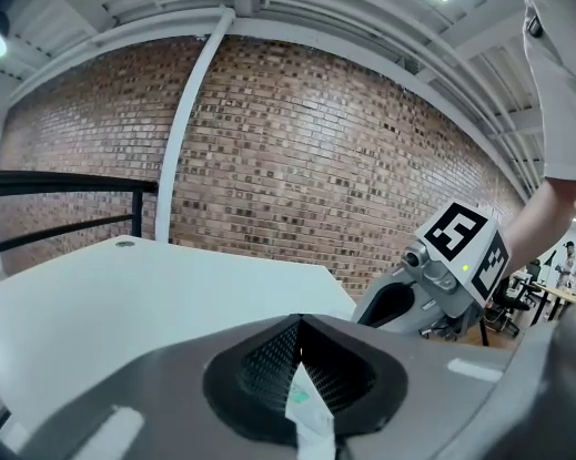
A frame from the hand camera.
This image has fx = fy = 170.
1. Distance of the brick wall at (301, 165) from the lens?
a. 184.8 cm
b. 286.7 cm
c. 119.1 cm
c
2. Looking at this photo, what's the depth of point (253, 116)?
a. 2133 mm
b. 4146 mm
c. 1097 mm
c
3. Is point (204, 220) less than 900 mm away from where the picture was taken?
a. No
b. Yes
a
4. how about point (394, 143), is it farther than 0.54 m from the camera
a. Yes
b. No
a
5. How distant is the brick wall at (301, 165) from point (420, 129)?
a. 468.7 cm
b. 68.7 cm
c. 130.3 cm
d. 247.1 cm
c
